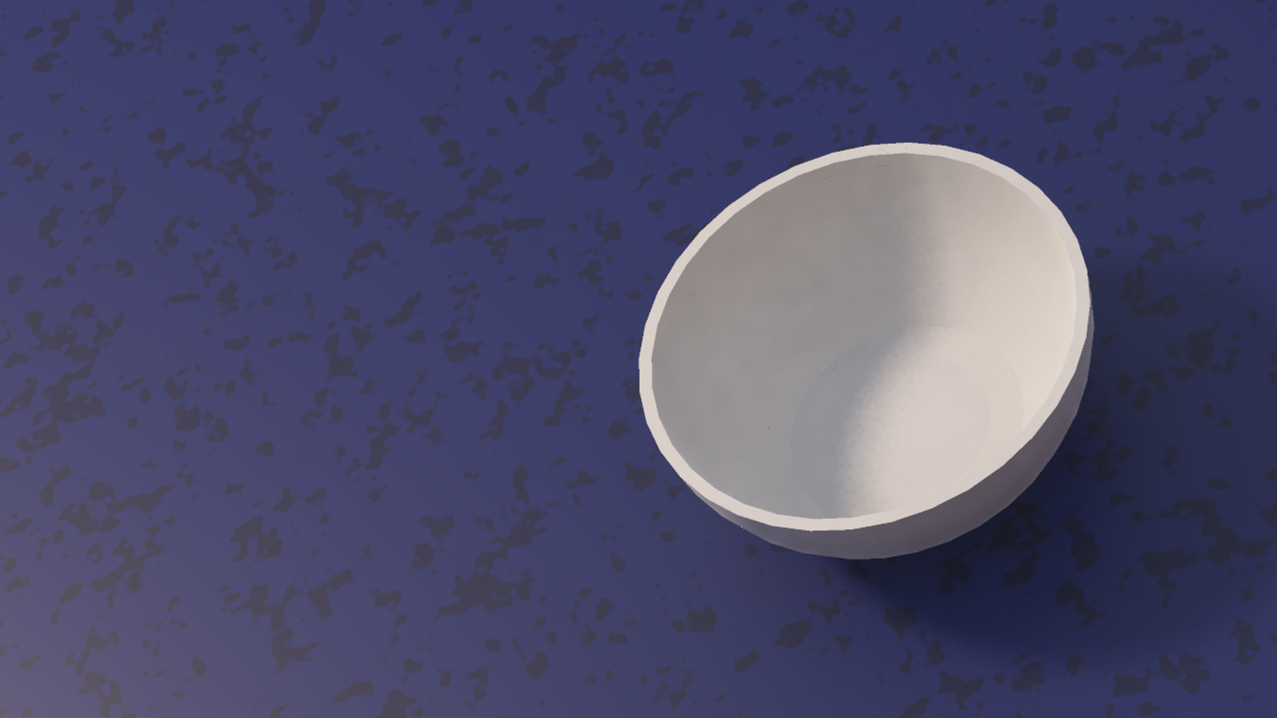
Q: Has the bowl @ (870, 350) got more than 50 centimetres of space between it and the camera? (yes/no)
A: Yes.
Q: Checking: how far is point (1048, 238) from my camera right now?
A: The estimated depth of point (1048, 238) from the camera is 93.3 centimetres.
Q: What is the distance between the camera and point (1021, 42)?
A: From the viewpoint of this photo, point (1021, 42) is 101.4 centimetres away.
Q: please estimate depth for point (1001, 116)
A: The camera's distance to point (1001, 116) comes out to 100.2 centimetres.
